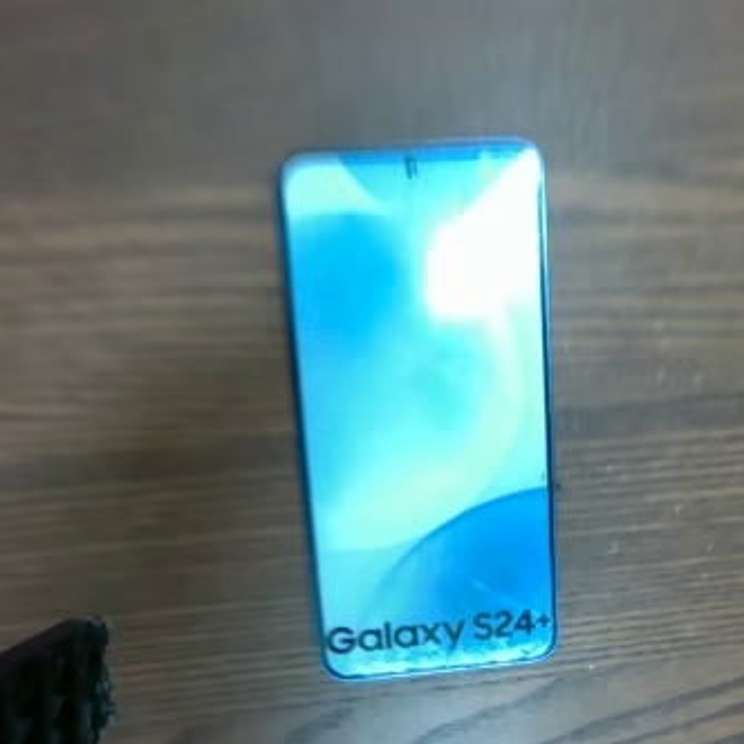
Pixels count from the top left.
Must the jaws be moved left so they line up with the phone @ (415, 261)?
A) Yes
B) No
A) Yes
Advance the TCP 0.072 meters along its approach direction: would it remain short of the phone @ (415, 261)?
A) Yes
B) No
A) Yes
